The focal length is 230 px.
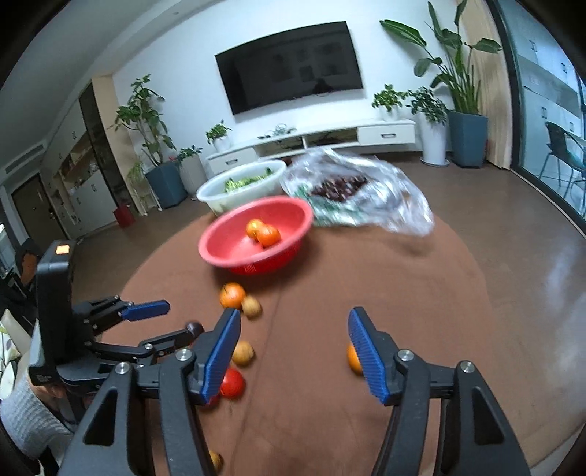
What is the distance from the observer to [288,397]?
0.623 ft

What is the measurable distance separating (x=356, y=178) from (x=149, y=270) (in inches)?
20.79

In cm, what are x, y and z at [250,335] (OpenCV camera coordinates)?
(-5.3, 10.0, 26.2)

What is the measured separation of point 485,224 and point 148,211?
149.99 inches

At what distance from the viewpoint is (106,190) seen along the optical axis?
8.292ft

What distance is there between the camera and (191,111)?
6.695 ft

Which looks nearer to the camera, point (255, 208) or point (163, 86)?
point (255, 208)

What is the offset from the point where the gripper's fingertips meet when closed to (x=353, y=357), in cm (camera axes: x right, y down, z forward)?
(5.4, 5.8, 5.6)

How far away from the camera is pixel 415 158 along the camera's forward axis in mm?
1943

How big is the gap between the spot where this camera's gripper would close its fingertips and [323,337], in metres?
0.127

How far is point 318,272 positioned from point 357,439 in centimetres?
22.9

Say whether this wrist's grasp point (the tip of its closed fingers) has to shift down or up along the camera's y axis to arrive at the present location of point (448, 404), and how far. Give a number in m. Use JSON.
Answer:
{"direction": "down", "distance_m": 0.021}

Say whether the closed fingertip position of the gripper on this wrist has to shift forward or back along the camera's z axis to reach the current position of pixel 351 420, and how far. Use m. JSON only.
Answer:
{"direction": "forward", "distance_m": 0.028}

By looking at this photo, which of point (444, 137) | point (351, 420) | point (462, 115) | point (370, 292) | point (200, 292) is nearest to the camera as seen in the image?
point (351, 420)

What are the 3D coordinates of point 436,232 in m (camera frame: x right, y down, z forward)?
(0.243, -0.037, 0.327)

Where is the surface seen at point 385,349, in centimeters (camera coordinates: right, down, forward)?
(3.7, 3.8, 7.9)

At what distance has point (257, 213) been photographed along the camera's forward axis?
1.444 ft

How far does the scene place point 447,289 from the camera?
237 mm

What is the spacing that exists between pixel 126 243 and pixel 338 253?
2.737 m

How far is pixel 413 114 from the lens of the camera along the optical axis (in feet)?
5.171

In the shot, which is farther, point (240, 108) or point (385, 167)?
point (240, 108)

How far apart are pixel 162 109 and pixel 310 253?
2.972 m

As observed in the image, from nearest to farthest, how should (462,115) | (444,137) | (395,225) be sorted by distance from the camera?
(395,225), (462,115), (444,137)

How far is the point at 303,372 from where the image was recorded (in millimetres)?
209

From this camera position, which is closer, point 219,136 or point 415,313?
point 415,313

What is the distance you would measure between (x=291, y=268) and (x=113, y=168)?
3547 millimetres

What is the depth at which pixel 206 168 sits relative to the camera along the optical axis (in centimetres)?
244.3
